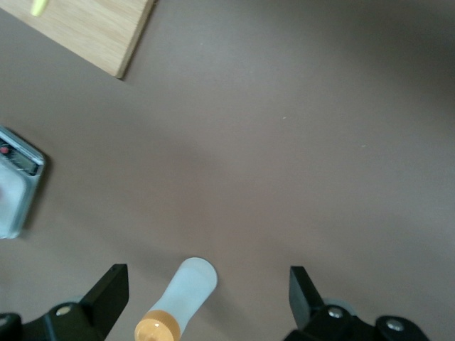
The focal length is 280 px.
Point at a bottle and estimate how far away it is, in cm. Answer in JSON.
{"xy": [195, 280], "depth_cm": 41.8}
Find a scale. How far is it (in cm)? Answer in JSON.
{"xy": [23, 163], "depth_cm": 53.1}
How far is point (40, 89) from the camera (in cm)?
52.6
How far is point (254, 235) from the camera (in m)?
0.441
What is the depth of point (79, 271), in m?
0.551
